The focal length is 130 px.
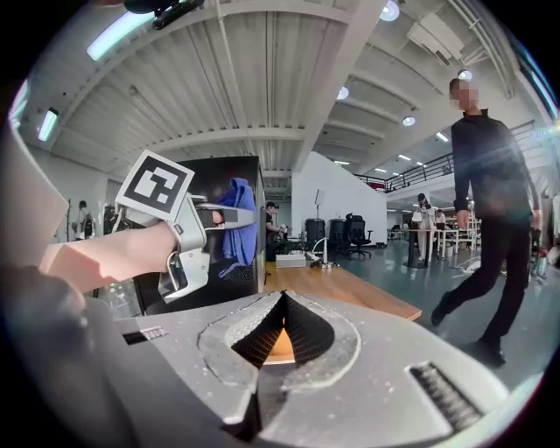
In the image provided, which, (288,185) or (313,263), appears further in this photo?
(288,185)

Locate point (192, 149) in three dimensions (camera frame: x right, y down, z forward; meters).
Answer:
(-2.170, -1.818, 2.525)

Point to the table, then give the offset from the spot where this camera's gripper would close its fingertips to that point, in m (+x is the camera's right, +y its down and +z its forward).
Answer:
(351,288), offset (0.397, 0.308, 0.565)

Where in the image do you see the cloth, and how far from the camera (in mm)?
(241,243), 217 mm

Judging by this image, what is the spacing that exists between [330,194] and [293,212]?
1.439 metres

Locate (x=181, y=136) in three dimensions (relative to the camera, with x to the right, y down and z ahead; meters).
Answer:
(-2.075, -1.827, 1.995)

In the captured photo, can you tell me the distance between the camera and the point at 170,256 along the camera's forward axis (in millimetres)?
128

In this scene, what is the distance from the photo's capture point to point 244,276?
0.897 ft

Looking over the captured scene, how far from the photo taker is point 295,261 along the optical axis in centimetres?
115.2

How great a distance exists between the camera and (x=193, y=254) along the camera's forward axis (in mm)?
149

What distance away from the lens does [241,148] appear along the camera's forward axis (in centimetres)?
278.4

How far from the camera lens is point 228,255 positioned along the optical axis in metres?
0.211

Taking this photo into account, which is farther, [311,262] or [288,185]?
[288,185]

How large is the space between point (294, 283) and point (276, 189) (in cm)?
443.2

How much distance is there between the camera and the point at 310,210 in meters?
4.135

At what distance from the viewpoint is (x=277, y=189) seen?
4853 millimetres

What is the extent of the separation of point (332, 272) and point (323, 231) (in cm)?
308.2

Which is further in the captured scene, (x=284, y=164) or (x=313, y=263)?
(x=284, y=164)

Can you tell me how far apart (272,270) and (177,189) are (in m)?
1.012
